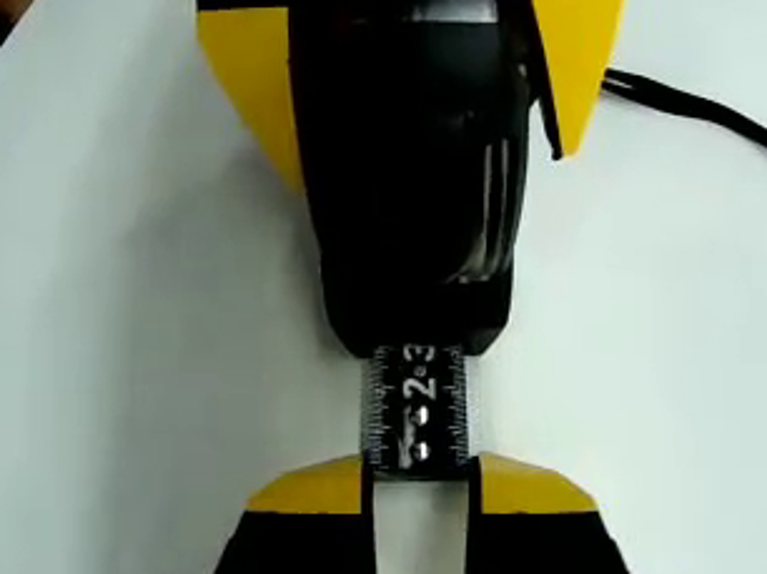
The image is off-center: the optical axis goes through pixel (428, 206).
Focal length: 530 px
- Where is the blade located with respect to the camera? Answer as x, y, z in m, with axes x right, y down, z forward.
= (-0.001, 0.046, 0.119)
